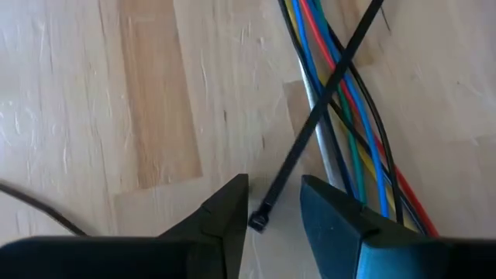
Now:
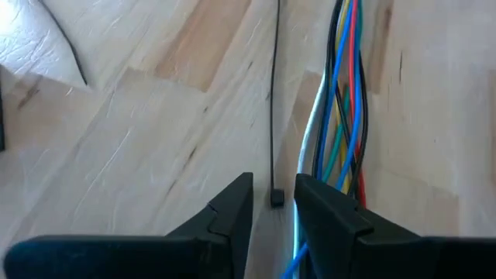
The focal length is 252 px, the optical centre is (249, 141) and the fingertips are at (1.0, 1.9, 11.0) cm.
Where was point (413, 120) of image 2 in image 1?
[427, 73]
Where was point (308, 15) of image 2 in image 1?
[249, 12]
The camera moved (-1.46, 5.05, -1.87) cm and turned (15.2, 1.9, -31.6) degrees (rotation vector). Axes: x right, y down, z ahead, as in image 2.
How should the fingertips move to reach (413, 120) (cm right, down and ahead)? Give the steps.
In image 1: (427, 73)
Lens distortion: small
Corrected for the turn = (427, 73) rotated by (-15.2, -1.9, 31.6) degrees = (409, 238)
Parallax in y = 238 − 120 = 118 px
Pixels from centre = 238 − 141 = 97 px
Depth = (focal length × move down − pixels from centre × move ahead) ÷ parallax = (252 × 5.05 − 97 × (-1.87)) ÷ 118 = (1272.6 − (-181.39)) ÷ 118 = 1453.99 ÷ 118 = 12.3 cm
Right of the camera = (x − centre x) × depth ÷ focal length = (413 − 249) × 12.3 ÷ 252 = 8.0 cm
Down from the camera = (y − centre y) × depth ÷ focal length = (120 − 141) × 12.3 ÷ 252 = -1.0 cm
Offset = (right, down, depth) − fingertips = (8.0, -1.0, 12.3) − (1.0, 1.9, 11.0) = (7.0, -2.9, 1.3) cm
If I closed now, would that point be between the fingertips? no
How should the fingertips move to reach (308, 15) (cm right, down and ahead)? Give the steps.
In image 1: (249, 12)
Lens distortion: small
Corrected for the turn = (249, 12) rotated by (-15.2, -1.9, 31.6) degrees = (286, 100)
Parallax in y = 100 − 15 = 85 px
Pixels from centre = 100 − 141 = -41 px
Depth = (focal length × move down − pixels from centre × move ahead) ÷ parallax = (252 × 5.05 − (-41) × (-1.87)) ÷ 85 = (1272.6 − 76.67) ÷ 85 = 1195.93 ÷ 85 = 14.1 cm
Right of the camera = (x − centre x) × depth ÷ focal length = (308 − 249) × 14.1 ÷ 252 = 3.3 cm
Down from the camera = (y − centre y) × depth ÷ focal length = (15 − 141) × 14.1 ÷ 252 = -7.0 cm
Offset = (right, down, depth) − fingertips = (3.3, -7.0, 14.1) − (1.0, 1.9, 11.0) = (2.3, -8.9, 3.1) cm
If I closed now, would that point be between the fingertips? no
